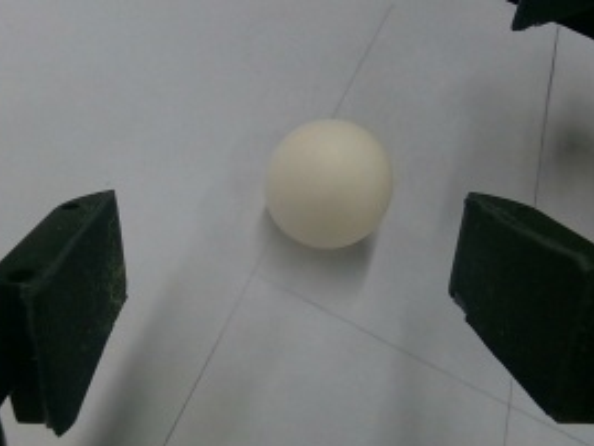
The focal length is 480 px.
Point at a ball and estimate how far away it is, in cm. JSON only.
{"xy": [330, 184], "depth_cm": 13.5}
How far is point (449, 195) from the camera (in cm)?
19.4
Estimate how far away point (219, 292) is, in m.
0.15
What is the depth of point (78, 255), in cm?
8.5
